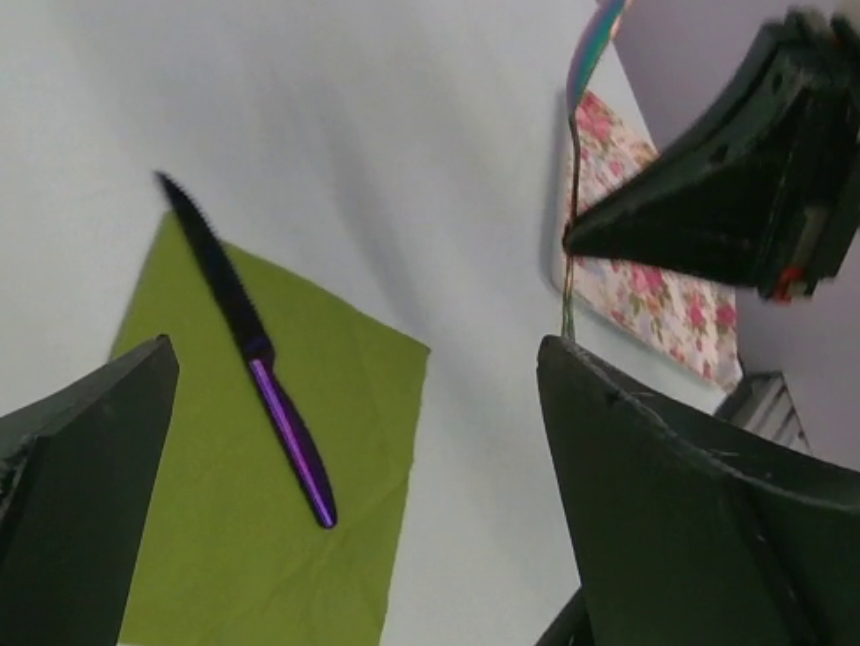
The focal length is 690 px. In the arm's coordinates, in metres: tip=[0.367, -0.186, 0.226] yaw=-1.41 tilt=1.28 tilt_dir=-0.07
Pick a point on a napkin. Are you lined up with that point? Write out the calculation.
Napkin: pixel (217, 550)
Spot straight below the gripper: (74, 429)
Offset right in the image ≈ 0.075 m
Offset up in the image ≈ -0.054 m
Image right, in the arm's axes = (cos(yaw), sin(yaw)) = (cos(-1.41), sin(-1.41)) = (0.160, -0.987)
Image up, in the arm's axes = (-sin(yaw), cos(yaw)) = (0.987, 0.160)
Move = offset right × image right + offset up × image up = 0.075 × (0.160, -0.987) + (-0.054) × (0.987, 0.160) = (-0.041, -0.083) m
New position = tip + move = (0.367, -0.186) + (-0.041, -0.083) = (0.326, -0.269) m
Distance to move = √((-0.041)² + (-0.083)²) = 0.093 m
Lined up (within 0.02 m)? 0.093 ≥ 0.02, so no
